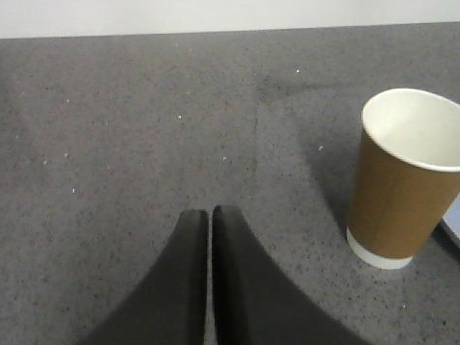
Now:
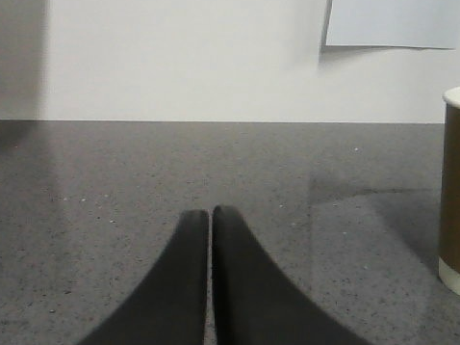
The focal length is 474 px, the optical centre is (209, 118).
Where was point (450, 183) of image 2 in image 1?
[360, 182]
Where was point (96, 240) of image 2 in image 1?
[62, 216]
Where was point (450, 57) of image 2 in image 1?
out of view
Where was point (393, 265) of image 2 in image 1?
[311, 226]
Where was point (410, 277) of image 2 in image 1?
[323, 238]
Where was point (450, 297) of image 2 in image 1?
[351, 258]
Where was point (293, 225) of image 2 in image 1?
[234, 182]
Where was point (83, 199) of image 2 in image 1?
[44, 163]
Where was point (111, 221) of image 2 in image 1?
[73, 190]
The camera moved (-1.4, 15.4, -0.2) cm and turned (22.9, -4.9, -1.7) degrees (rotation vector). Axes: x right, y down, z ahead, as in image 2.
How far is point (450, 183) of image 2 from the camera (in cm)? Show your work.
Match in image 1: (360, 182)
Lens distortion: small
Corrected for the turn = (360, 182) rotated by (-22.9, 4.9, 1.7) degrees = (429, 411)
Parallax in y = 411 - 183 = 228 px
Pixels from centre = 411 - 118 = 293 px
Depth = (focal length · move down - pixels from centre · move ahead) / parallax = (474 · 15.4 - 293 · (-0.2)) / 228 = (7299.6 - (-58.6)) / 228 = 7358.2 / 228 = 32.3 cm
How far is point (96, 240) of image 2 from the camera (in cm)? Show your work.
Match in image 1: (62, 216)
Lens distortion: small
Corrected for the turn = (62, 216) rotated by (-22.9, 4.9, 1.7) degrees = (77, 434)
Parallax in y = 434 - 240 = 194 px
Pixels from centre = 434 - 118 = 316 px
Depth = (focal length · move down - pixels from centre · move ahead) / parallax = (474 · 15.4 - 316 · (-0.2)) / 194 = (7299.6 - (-63.2)) / 194 = 7362.8 / 194 = 38.0 cm
